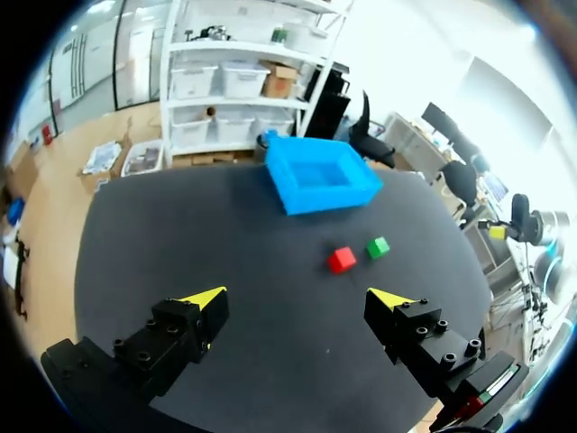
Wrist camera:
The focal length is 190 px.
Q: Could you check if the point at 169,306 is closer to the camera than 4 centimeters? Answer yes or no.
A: no
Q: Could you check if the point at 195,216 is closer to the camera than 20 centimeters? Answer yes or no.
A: no
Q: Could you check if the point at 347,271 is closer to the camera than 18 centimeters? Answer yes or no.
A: no
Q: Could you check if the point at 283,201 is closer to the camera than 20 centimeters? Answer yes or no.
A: no
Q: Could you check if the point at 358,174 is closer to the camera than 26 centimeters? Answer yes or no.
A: no
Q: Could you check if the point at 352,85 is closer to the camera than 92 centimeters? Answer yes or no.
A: no
